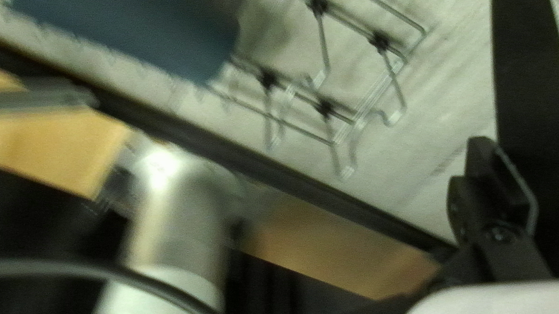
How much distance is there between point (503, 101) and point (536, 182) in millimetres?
25

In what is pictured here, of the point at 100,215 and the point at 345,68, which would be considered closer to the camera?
the point at 345,68

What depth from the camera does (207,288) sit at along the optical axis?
0.453 metres

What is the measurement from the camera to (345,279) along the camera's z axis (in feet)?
2.295

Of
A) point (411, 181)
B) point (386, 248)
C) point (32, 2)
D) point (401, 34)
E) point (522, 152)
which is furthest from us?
point (386, 248)

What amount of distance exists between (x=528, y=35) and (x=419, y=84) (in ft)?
1.239

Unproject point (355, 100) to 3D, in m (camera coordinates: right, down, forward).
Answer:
(0.081, -0.060, 0.512)

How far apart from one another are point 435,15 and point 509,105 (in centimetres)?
35.2

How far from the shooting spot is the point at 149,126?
0.512m

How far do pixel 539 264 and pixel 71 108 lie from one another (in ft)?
1.473

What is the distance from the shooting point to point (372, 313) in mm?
103

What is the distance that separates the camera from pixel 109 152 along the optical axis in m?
0.542

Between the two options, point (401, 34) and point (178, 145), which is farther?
point (178, 145)

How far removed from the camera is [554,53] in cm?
13.0

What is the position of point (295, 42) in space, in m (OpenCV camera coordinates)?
(0.016, -0.109, 0.469)

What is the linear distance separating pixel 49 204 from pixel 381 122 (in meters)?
0.406

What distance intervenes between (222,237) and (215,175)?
0.086m

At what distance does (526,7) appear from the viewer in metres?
0.133

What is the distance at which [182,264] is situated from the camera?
475 mm

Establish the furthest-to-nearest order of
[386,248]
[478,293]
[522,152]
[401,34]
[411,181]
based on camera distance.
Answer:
[386,248]
[411,181]
[401,34]
[522,152]
[478,293]

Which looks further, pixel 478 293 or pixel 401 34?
pixel 401 34

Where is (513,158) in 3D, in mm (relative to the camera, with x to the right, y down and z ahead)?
(67, 0, 133)

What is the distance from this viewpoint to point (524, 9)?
133 mm
